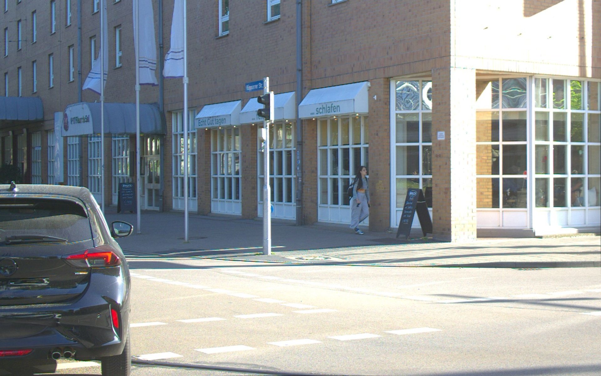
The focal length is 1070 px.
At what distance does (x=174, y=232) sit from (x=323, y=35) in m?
6.77

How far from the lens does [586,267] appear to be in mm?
19864

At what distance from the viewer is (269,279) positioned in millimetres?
17310

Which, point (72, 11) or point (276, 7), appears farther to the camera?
point (72, 11)

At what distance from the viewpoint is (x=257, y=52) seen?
109 ft

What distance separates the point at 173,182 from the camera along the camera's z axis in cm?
4052

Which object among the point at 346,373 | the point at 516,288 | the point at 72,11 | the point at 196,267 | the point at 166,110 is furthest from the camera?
the point at 72,11

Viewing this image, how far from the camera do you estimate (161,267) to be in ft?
64.8

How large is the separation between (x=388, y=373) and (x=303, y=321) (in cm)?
323

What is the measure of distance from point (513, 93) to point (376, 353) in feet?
56.4

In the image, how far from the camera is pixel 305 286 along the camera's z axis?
1593 cm

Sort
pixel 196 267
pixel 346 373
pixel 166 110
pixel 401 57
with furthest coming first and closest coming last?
pixel 166 110 > pixel 401 57 > pixel 196 267 > pixel 346 373

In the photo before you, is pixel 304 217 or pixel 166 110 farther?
pixel 166 110

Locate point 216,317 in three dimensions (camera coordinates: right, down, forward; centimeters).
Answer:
(-92, 148, 1201)

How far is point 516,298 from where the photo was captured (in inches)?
556

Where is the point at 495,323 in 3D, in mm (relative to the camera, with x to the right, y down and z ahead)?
(2093, 1470, 11402)

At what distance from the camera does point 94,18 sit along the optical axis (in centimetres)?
5035

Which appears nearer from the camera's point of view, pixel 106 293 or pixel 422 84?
pixel 106 293

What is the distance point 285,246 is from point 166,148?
18855 mm

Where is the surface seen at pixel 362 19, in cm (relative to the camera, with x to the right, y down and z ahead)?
(166, -420, 2755)

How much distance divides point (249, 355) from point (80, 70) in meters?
45.5

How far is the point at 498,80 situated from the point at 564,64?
193 centimetres

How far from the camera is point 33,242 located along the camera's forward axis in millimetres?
7119
